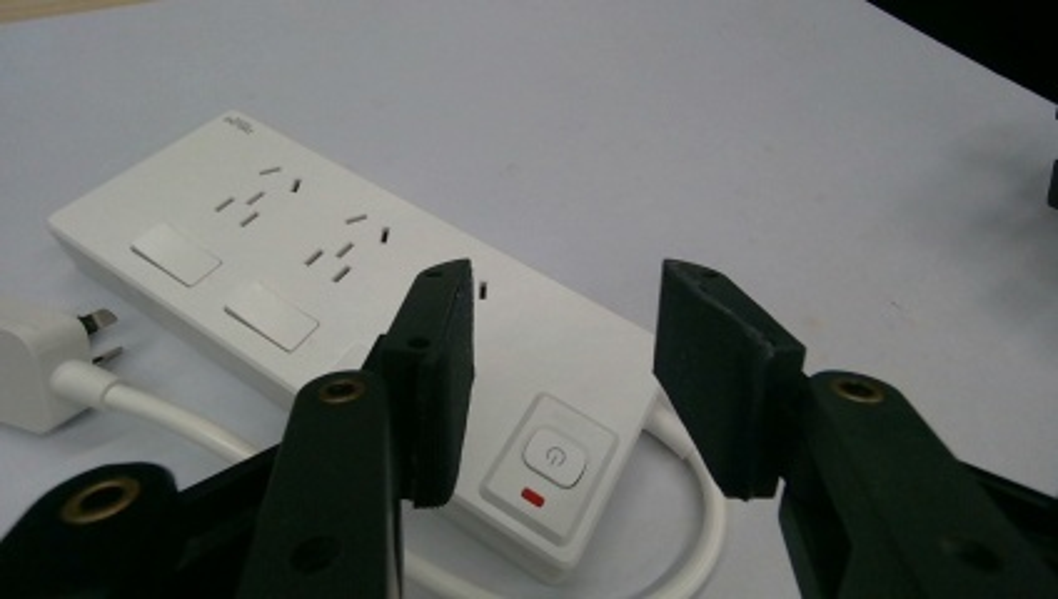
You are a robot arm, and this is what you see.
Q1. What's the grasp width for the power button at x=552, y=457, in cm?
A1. 1.3

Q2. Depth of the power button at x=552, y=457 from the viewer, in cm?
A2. 15.9

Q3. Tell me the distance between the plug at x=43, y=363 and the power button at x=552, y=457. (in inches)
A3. 5.8

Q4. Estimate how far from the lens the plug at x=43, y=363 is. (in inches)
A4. 6.0

